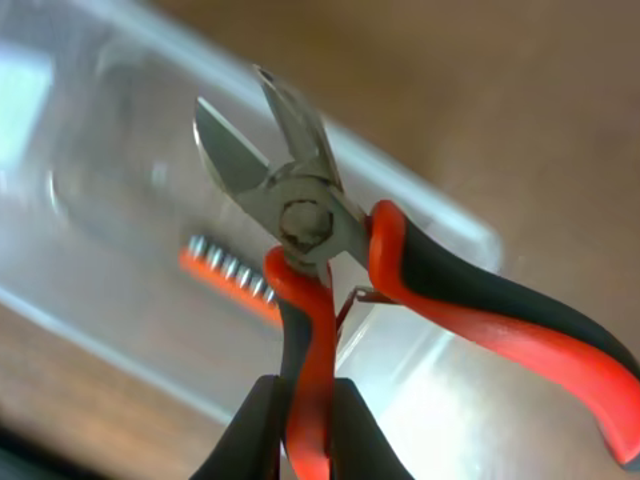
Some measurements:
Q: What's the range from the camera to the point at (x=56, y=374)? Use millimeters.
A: 377 millimeters
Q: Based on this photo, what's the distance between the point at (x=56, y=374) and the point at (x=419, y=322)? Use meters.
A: 0.323 meters
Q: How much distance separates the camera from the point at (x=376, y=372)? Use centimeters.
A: 37.4 centimeters
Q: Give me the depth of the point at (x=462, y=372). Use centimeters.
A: 37.4 centimeters
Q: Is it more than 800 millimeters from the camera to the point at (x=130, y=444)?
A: No
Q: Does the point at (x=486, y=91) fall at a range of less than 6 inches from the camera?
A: No
